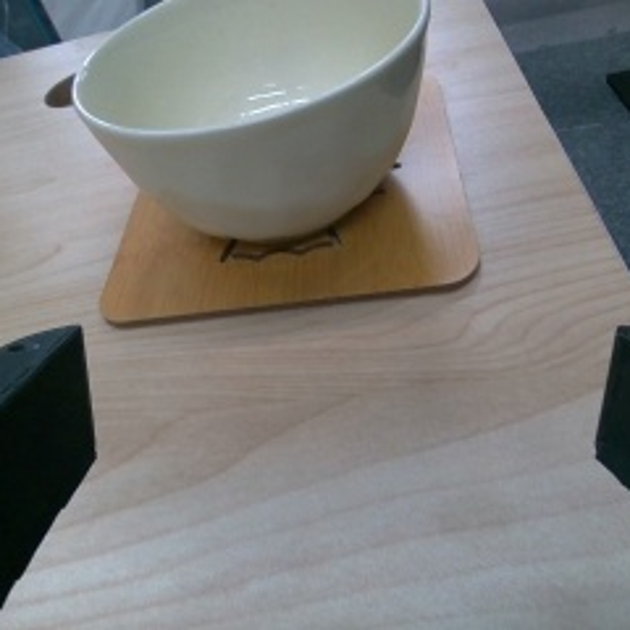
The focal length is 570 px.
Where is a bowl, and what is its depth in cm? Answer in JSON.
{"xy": [248, 98], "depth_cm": 25.6}
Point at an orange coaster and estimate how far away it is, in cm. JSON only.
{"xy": [397, 250], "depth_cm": 20.2}
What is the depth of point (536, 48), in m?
1.48
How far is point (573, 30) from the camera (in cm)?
149.6
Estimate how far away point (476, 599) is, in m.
0.13
